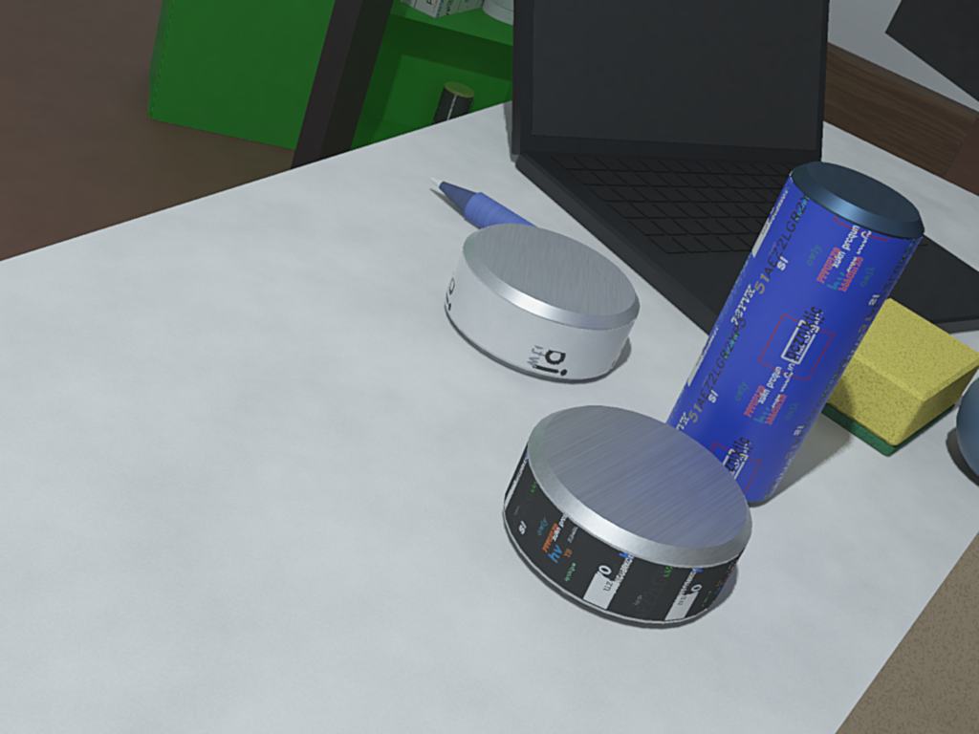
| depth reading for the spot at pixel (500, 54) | 2468 millimetres |
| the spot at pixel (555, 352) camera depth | 511 millimetres |
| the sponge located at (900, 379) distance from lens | 555 millimetres |
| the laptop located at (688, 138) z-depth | 804 millimetres |
